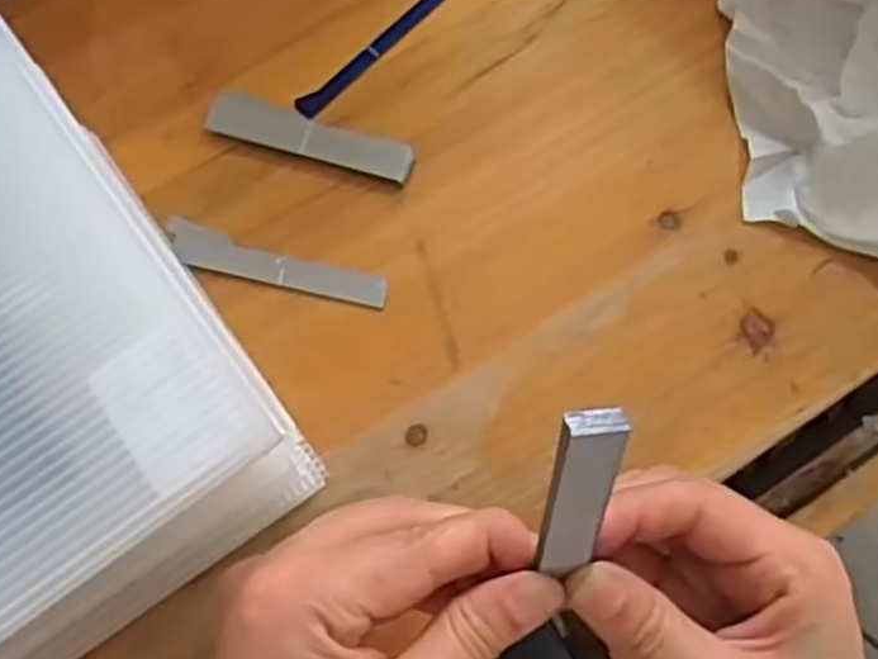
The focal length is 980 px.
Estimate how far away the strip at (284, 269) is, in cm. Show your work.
Endpoints: (167, 238), (385, 303)
Physical size ≈ 8.5 cm
Size in the image = √((385 - 167)² + (303 - 238)²) = 227 px
Depth = focal length × physical size / size in the image = 980 × 8.5 / 227 = 36.7 cm
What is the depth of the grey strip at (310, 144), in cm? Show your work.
Endpoints: (209, 109), (413, 165)
Physical size ≈ 8.2 cm
Size in the image = √((413 - 209)² + (165 - 109)²) = 212 px
Depth = focal length × physical size / size in the image = 980 × 8.2 / 212 = 37.9 cm
